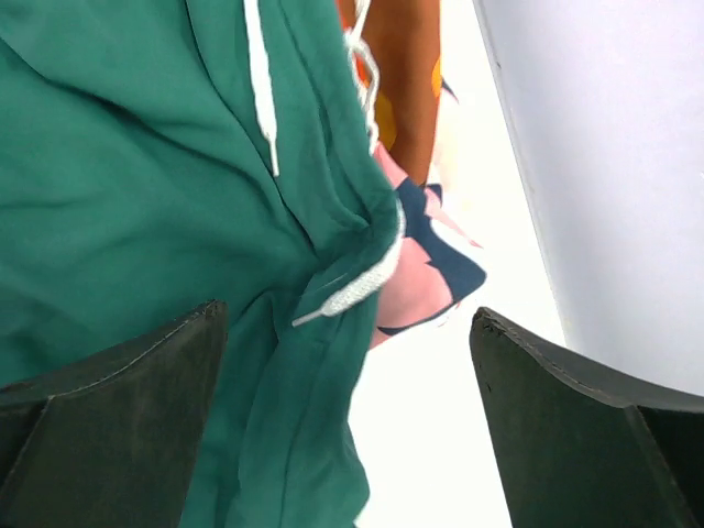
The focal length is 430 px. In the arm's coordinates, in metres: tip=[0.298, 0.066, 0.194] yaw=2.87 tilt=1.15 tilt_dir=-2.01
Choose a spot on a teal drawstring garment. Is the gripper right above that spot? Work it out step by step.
Teal drawstring garment: at (143, 198)
Going straight down, the gripper lands at: (338, 317)
Offset right in the picture ~ -0.069 m
Offset up in the picture ~ 0.037 m
Picture right, in the arm's axes = (cos(yaw), sin(yaw)) = (cos(2.87), sin(2.87)) = (-0.963, 0.268)
Picture up, in the arm's axes = (-sin(yaw), cos(yaw)) = (-0.268, -0.963)
Move = offset right * picture right + offset up * picture up = -0.069 * (-0.963, 0.268) + 0.037 * (-0.268, -0.963) = (0.057, -0.054) m
Target = tip + move = (0.298, 0.066) + (0.057, -0.054) = (0.355, 0.012) m
Distance to move = sqrt(0.057**2 + (-0.054)**2) = 0.079 m
Lined up (within 0.02 m)? 0.079 >= 0.02, so no
